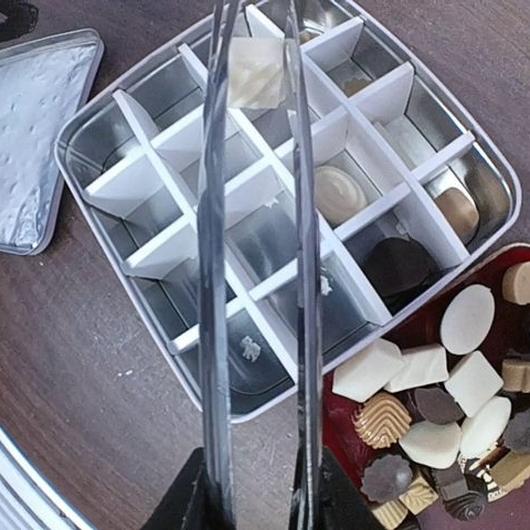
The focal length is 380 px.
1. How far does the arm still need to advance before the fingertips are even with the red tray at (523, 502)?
Along the tool axis, the red tray at (523, 502) sits beyond the tool tip by 2.9 centimeters.
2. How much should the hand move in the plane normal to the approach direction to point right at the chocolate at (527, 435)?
To center the chocolate at (527, 435) on the tool axis, the gripper moves 15.1 centimeters to the right and 6.6 centimeters down.
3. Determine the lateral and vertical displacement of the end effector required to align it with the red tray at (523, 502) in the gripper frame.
Aligning the claw with the red tray at (523, 502) in gripper coordinates takes 17.7 centimeters to the right and 12.8 centimeters down.
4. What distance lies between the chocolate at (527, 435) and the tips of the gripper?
Straight-line range from the fingertips to the chocolate at (527, 435): 17.1 centimeters.
